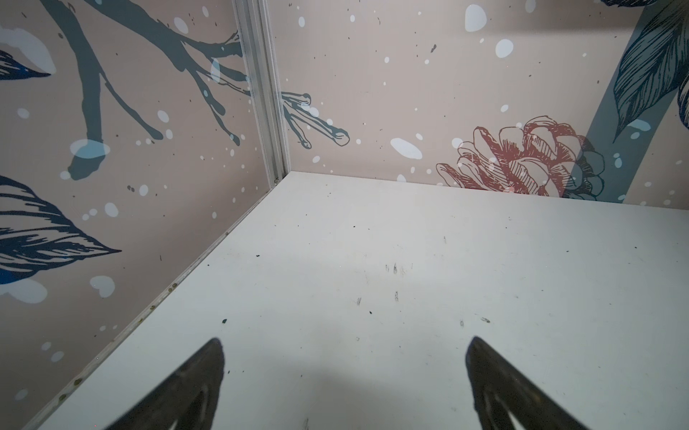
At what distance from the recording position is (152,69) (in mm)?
284

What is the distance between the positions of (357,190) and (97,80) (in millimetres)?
346

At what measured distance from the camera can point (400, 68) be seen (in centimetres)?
41.1

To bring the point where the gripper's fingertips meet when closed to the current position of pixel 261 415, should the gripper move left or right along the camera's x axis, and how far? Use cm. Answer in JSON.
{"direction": "left", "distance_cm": 5.9}

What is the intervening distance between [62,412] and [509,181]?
61.2 centimetres

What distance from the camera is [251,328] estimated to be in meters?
0.231

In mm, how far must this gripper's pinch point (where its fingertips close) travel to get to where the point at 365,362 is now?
131

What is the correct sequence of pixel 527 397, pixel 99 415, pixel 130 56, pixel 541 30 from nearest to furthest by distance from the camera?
pixel 527 397 < pixel 99 415 < pixel 130 56 < pixel 541 30

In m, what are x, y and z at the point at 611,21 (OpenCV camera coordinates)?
(0.361, -0.237, 0.326)

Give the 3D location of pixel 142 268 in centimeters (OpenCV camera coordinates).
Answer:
(-24.6, 6.8, 29.7)

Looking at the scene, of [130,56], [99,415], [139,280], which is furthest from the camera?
[139,280]

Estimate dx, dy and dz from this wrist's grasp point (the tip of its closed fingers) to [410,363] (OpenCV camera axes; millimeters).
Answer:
(57, 69, 108)

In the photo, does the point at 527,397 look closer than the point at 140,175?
Yes

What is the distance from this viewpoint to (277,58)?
17.62 inches

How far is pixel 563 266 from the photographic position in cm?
28.3

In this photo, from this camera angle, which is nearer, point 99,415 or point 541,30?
point 99,415

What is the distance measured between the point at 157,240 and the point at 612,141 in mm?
685

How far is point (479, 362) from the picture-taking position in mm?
85

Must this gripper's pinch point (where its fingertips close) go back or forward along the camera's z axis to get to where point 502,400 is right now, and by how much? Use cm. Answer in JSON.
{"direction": "back", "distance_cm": 2.1}

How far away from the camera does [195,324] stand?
0.770 feet

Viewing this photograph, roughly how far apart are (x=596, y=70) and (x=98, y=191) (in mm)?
651

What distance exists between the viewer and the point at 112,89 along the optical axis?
0.248 meters

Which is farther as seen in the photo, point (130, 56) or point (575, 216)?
point (575, 216)

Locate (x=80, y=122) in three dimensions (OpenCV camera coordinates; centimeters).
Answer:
(-24.8, -7.7, 22.8)

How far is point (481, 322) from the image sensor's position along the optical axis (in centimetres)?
22.9

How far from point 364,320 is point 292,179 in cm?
31.7

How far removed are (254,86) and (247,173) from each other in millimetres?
151
